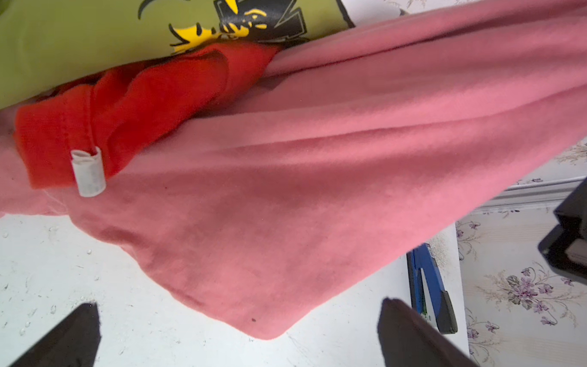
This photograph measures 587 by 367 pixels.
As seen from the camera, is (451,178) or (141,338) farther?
(141,338)

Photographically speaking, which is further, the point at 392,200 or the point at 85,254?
the point at 85,254

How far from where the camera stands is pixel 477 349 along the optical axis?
2.746ft

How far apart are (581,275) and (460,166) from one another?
0.080 m

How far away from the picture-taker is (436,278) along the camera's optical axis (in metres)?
0.608

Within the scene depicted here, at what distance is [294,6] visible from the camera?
0.150m

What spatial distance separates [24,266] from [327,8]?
0.275 meters

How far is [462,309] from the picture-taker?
2.585 feet

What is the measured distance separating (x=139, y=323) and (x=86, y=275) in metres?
0.064

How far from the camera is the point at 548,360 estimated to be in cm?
75.9

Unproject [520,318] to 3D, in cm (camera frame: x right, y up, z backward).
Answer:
(50.9, -28.3, -80.7)

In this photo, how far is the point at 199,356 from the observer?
0.292 metres

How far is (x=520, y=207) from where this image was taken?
0.863 m

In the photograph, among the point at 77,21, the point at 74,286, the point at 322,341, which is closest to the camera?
the point at 77,21

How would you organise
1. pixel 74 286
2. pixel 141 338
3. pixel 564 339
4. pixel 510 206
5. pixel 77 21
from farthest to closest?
pixel 510 206
pixel 564 339
pixel 141 338
pixel 74 286
pixel 77 21

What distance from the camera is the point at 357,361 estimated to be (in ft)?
1.545

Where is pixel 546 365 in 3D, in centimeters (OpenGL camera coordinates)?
(52.1, -35.1, -75.9)

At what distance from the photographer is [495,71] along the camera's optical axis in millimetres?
124

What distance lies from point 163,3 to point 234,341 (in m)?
0.312

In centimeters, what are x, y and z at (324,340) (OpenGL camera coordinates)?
(3.6, -19.7, -42.7)

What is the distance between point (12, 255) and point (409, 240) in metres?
0.270

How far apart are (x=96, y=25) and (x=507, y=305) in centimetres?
98.4

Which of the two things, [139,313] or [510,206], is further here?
[510,206]
